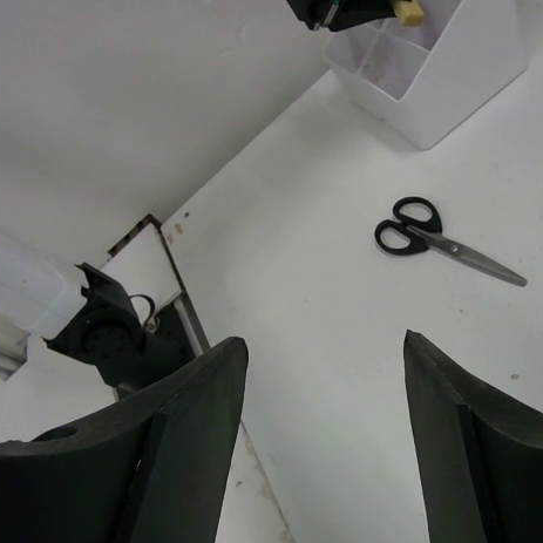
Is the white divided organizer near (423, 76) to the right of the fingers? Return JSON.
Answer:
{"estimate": true}
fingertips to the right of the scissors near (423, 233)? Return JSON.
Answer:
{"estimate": false}
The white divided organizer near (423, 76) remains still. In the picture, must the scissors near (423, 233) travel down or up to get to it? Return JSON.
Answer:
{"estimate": "up"}
